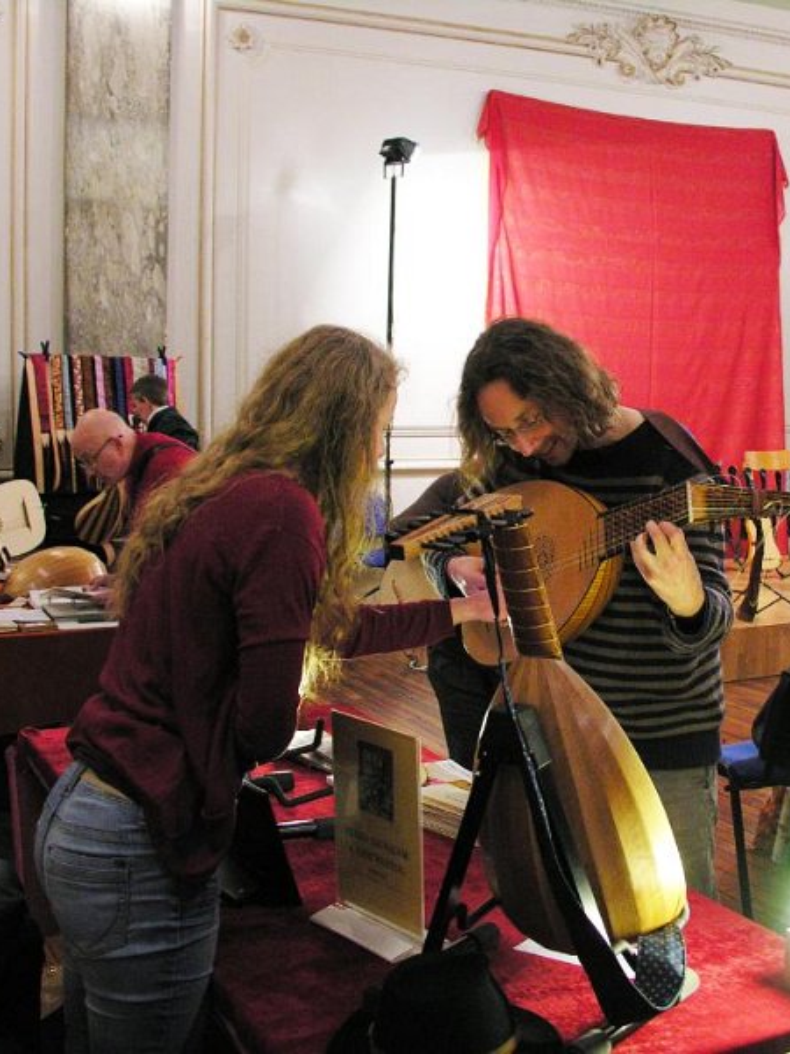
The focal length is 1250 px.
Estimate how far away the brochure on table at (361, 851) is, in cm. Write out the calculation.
Edge pixels: (386, 726), (366, 951)
True span ≈ 31.6 cm
Span in the image = √((386 - 366)² + (951 - 726)²) = 226 px
Depth = focal length × true span / span in the image = 1250 × 31.6 / 226 = 174.8 cm
